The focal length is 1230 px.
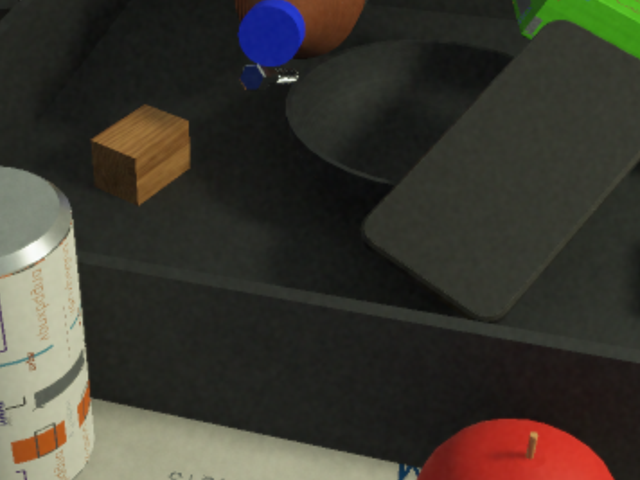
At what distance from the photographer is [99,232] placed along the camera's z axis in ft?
2.020

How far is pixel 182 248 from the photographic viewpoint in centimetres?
60.8

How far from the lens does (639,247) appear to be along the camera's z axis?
2.046ft

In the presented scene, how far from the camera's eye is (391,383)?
48.2 centimetres

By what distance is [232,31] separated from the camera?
2.596 ft

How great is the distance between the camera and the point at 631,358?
451 mm

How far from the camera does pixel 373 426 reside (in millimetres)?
498

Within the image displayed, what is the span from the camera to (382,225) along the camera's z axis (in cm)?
55.5

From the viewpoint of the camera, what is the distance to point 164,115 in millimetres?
651
